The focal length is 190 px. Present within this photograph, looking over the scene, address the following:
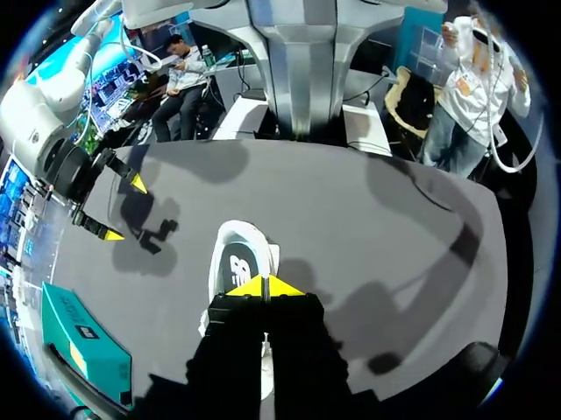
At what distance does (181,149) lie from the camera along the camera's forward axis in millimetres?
480

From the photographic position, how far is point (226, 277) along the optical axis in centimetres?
24.4

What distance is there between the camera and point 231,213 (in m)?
0.36

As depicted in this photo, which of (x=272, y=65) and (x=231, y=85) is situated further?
(x=231, y=85)

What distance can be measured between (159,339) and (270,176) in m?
0.43

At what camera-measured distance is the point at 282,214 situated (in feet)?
1.15

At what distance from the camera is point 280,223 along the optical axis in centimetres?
34.3

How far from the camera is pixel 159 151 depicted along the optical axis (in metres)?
0.49

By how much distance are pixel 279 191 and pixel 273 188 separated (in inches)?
0.50

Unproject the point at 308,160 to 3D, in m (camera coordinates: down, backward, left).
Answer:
(-0.111, -0.405, -0.077)

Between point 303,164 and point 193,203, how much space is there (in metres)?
0.26

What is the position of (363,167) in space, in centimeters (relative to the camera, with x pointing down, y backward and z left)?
(-9.5, -38.1, -20.3)

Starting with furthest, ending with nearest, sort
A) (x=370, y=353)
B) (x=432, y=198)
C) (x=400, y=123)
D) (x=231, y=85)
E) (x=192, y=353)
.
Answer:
(x=400, y=123), (x=231, y=85), (x=432, y=198), (x=192, y=353), (x=370, y=353)

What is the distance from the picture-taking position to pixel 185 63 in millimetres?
1202

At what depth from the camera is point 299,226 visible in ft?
1.10

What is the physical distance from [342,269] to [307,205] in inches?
5.47

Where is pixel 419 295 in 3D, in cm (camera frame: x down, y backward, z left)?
(16.3, -24.1, -27.5)

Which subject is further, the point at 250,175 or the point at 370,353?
the point at 250,175

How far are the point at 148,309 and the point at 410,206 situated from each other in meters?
0.60

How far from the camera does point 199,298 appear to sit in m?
0.29

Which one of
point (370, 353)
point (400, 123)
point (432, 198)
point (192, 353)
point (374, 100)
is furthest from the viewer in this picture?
point (400, 123)

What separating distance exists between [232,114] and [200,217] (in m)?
0.75

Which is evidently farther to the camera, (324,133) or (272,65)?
(324,133)
